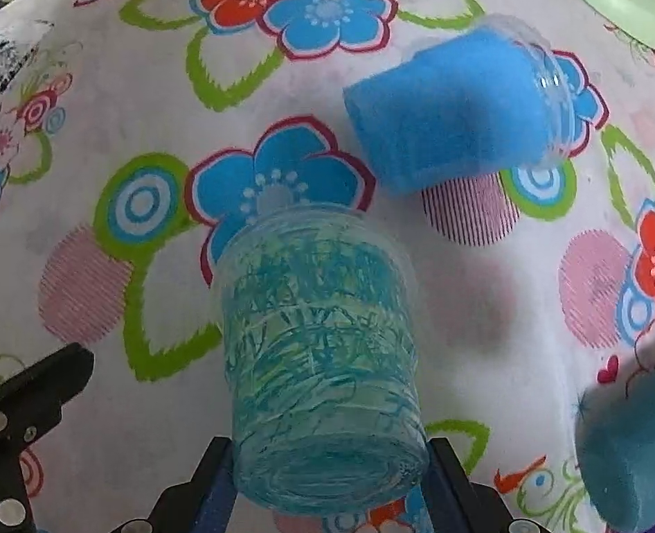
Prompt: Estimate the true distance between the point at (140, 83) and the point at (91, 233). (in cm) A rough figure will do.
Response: 9 cm

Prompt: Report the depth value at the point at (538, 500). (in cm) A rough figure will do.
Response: 17 cm

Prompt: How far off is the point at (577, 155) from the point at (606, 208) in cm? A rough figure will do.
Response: 3 cm

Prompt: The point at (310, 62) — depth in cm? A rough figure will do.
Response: 22 cm

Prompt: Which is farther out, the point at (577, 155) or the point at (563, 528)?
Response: The point at (577, 155)

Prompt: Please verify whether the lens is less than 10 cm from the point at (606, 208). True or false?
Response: False

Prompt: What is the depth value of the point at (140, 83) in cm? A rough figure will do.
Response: 21 cm

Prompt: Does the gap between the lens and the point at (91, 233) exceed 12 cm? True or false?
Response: True

